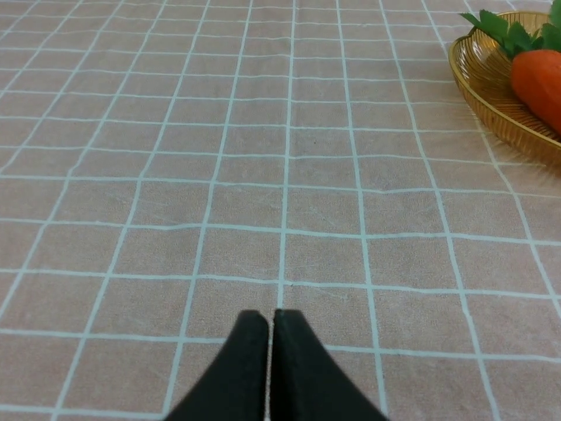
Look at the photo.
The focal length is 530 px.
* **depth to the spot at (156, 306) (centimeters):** 27.8
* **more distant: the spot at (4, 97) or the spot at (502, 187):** spot at (4, 97)
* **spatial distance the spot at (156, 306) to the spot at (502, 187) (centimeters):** 23.8
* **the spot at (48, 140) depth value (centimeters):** 38.9
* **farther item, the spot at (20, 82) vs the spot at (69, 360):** spot at (20, 82)
